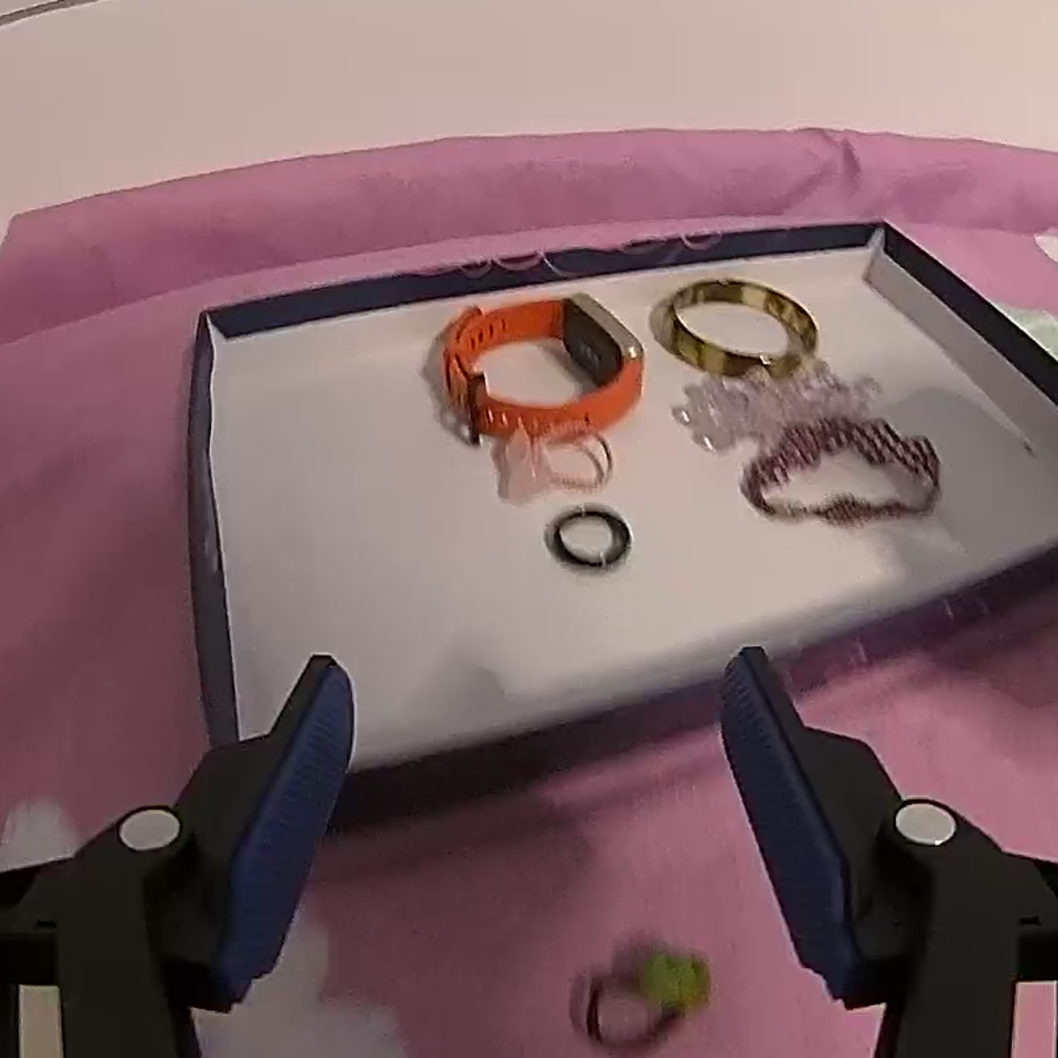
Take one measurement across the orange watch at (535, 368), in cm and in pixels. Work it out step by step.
Real size ~ 6.5 cm
Opposite edges: (443, 377), (641, 358)
Size in pixels = sqrt((641 - 443)**2 + (377 - 358)**2) = 199 px
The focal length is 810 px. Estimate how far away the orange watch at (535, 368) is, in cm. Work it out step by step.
Distance = focal length * real size / size in pixels = 810 * 6.5 / 199 = 26.5 cm
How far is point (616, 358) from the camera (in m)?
0.26
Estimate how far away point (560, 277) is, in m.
0.31
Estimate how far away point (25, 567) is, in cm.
21.0
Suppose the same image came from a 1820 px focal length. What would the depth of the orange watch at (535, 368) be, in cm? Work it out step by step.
Distance = focal length * real size / size in pixels = 1820 * 6.5 / 199 = 59.4 cm
